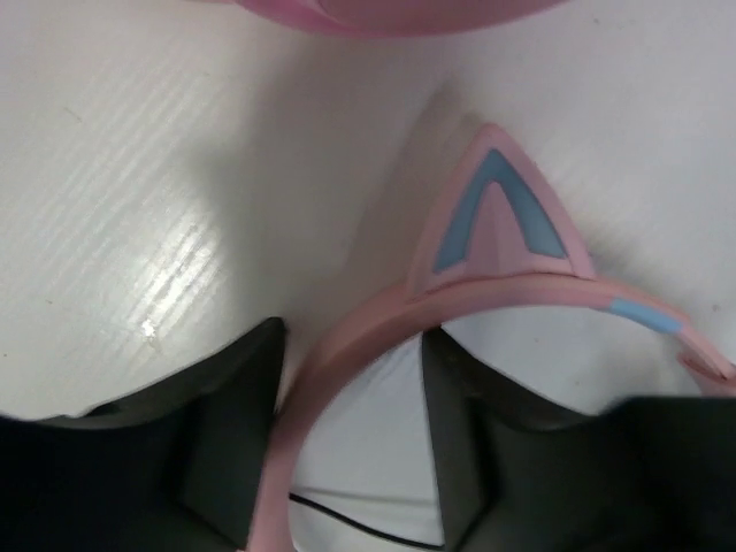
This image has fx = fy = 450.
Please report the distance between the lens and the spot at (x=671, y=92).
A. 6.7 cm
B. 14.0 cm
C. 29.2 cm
B
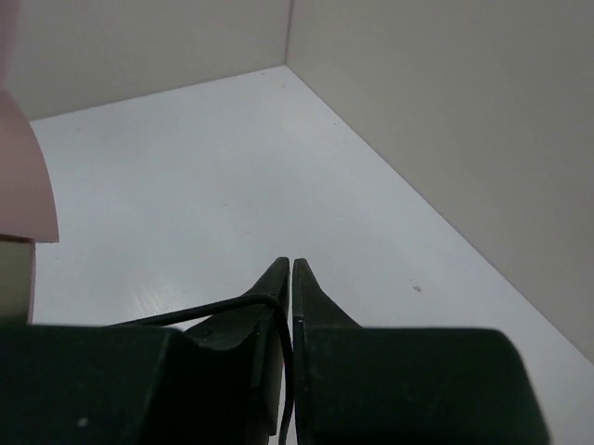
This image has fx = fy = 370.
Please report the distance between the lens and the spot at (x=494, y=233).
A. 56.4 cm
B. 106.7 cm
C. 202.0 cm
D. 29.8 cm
A
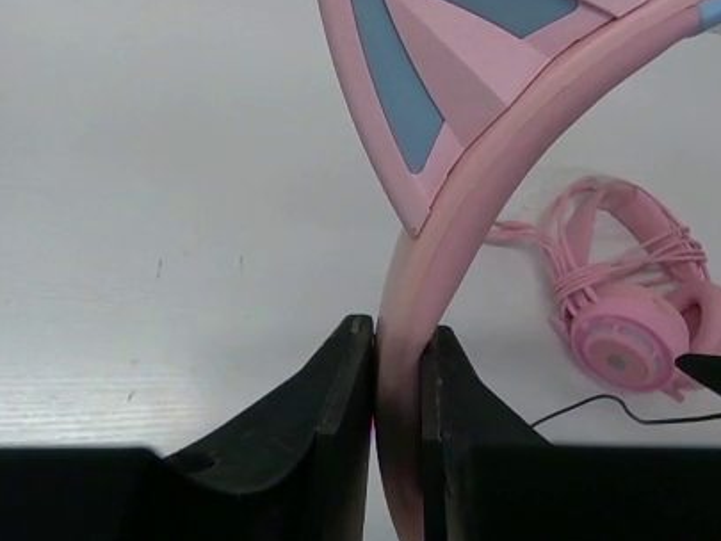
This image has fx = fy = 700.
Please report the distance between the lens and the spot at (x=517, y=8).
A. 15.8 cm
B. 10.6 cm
B
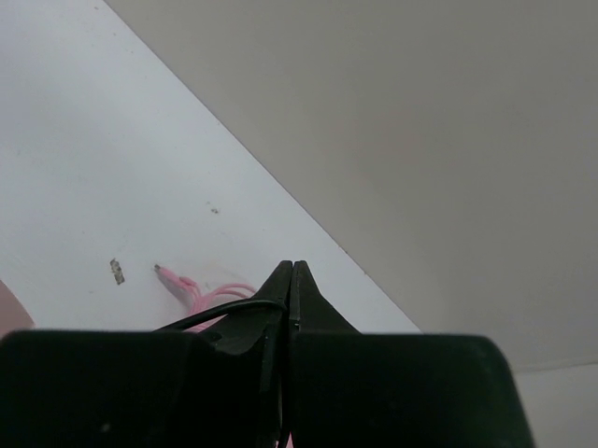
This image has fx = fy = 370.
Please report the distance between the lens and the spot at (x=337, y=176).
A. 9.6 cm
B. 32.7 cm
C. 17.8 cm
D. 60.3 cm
D
